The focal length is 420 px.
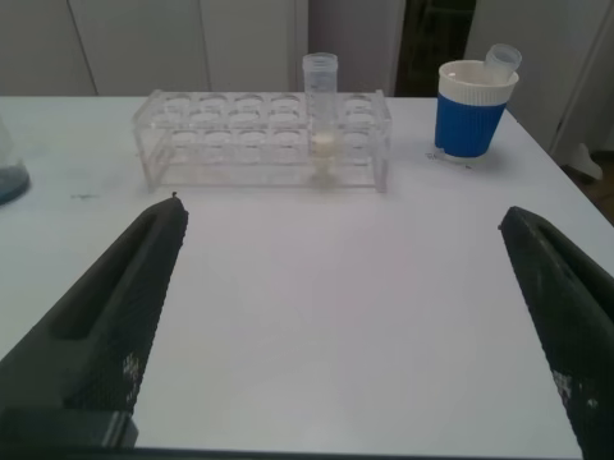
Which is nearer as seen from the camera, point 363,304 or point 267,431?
point 267,431

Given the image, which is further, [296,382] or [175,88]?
[175,88]

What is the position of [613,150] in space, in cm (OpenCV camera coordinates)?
(133.8, -34.9, 179.2)

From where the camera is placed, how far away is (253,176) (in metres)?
0.42

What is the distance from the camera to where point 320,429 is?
232 millimetres

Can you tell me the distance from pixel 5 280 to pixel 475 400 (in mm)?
349

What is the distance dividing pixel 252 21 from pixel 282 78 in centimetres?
16.7

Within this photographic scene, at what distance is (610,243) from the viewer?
352 millimetres

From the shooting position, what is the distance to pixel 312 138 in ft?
1.28

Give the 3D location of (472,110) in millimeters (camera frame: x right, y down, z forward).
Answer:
(165, -119, 411)

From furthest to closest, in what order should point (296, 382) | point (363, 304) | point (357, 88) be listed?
point (357, 88)
point (363, 304)
point (296, 382)

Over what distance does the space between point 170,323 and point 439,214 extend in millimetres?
252

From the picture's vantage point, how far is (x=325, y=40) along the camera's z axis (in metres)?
1.23

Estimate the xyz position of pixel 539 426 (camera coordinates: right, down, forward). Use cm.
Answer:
(13.2, 11.2, 23.2)

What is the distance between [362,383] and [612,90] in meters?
1.83

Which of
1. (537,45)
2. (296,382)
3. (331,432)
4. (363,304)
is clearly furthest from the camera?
(537,45)

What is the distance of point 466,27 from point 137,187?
2683 mm

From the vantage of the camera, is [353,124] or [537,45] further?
[537,45]

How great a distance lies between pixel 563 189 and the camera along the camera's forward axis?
41.5cm

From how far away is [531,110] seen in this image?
1509 mm

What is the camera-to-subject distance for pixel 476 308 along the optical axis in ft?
0.98

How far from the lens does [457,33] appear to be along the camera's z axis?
2600mm

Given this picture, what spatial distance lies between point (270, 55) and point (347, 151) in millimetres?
805
